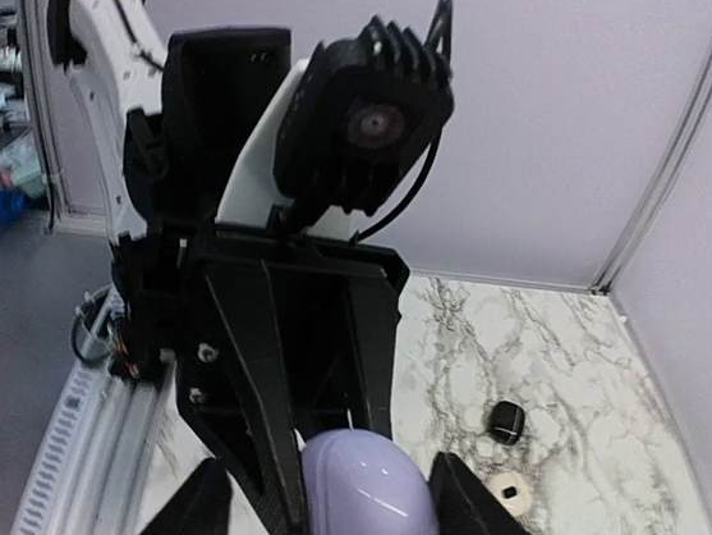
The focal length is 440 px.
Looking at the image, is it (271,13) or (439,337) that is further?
(439,337)

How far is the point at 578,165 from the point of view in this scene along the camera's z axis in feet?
2.103

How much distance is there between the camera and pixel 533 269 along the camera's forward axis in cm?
77.9

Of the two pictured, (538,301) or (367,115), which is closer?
(367,115)

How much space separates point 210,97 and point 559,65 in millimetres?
542

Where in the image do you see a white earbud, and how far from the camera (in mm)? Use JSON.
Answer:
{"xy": [510, 492], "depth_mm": 415}

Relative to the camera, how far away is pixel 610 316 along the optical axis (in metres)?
0.698

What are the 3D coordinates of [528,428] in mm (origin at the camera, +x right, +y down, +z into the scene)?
(218, 200, 501)

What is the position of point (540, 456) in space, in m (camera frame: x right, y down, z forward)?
(0.225, 0.227, 0.471)

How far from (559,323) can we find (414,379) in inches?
11.43

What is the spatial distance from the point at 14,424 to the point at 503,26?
76.3 cm

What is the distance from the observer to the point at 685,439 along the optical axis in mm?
517

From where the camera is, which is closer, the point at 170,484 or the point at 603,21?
the point at 170,484

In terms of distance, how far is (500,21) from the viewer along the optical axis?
1.616 feet

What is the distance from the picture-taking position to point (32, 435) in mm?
362

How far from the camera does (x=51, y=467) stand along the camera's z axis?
0.345 metres

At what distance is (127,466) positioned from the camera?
37.3cm

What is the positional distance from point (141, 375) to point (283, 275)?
40.0 cm

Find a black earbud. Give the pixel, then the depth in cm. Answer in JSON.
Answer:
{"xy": [508, 420], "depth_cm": 48.1}
